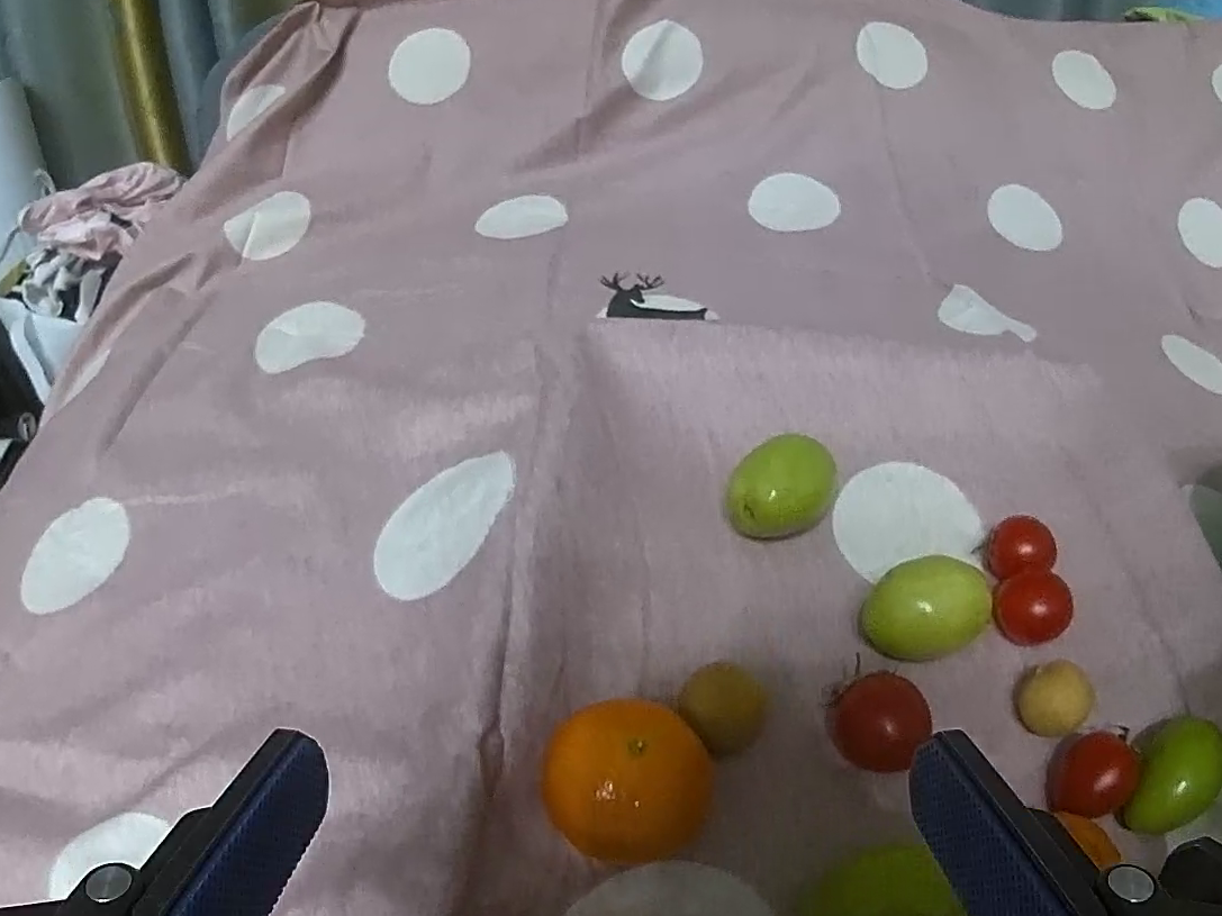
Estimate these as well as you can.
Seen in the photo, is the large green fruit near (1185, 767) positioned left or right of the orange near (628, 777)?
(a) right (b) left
a
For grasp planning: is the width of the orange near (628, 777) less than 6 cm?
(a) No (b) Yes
b
